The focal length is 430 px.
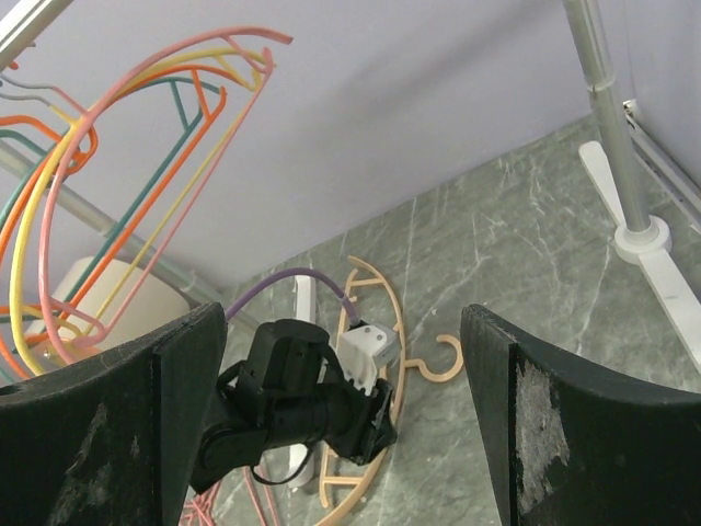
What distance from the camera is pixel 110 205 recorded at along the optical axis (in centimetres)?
77.2

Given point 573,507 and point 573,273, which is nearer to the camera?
point 573,507

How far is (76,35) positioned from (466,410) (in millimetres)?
700

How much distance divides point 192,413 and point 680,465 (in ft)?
0.363

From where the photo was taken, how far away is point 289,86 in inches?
25.10

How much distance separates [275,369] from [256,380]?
20mm

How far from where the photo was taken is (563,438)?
0.075 m

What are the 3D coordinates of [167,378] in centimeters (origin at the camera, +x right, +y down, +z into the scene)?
(-4.6, 2.9, 10.4)

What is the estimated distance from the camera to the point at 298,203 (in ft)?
2.631

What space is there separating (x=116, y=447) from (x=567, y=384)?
0.283 ft

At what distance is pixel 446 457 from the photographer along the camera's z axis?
512 mm

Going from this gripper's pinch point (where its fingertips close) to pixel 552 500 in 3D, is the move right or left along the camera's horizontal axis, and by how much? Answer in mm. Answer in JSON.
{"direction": "right", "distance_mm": 40}

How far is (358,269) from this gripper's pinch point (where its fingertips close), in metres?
0.626

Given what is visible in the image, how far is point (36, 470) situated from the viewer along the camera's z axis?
2.46 inches

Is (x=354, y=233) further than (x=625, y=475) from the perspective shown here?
Yes

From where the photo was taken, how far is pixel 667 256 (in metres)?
0.490

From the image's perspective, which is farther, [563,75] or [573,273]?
[563,75]

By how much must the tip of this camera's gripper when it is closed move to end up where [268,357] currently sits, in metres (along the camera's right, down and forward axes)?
(-0.079, 0.072, 0.242)

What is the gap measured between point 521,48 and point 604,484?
26.75 inches

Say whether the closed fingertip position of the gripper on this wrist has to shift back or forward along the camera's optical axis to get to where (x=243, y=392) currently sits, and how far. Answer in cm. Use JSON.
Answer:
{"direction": "forward", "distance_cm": 24.9}

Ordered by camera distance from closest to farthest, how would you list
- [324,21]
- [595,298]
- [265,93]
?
[595,298] → [324,21] → [265,93]

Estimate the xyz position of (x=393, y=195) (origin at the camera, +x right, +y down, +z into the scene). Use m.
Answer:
(0.065, -0.120, 0.804)

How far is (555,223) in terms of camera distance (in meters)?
0.616

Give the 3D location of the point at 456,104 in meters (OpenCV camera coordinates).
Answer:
(0.154, -0.245, 0.677)

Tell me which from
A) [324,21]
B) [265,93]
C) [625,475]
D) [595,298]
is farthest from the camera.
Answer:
[265,93]

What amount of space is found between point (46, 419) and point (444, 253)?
2.147 ft

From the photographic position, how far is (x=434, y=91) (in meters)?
0.659
